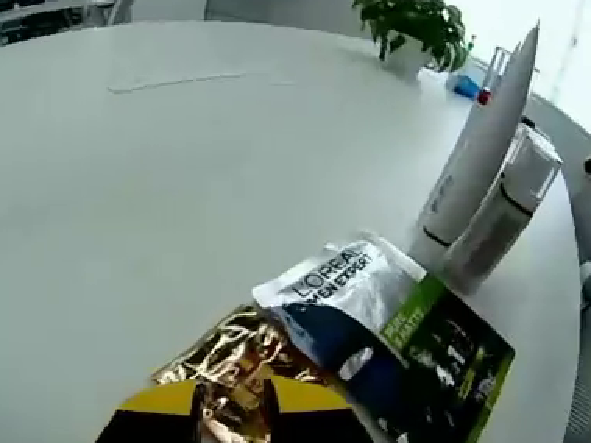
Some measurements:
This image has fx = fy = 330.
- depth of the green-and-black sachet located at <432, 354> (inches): 6.9
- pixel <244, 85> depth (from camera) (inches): 17.6
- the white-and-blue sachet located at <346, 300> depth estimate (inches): 7.4
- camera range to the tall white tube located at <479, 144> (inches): 6.7
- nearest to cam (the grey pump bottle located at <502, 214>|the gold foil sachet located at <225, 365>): gold foil sachet
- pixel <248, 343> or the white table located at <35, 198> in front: pixel <248, 343>
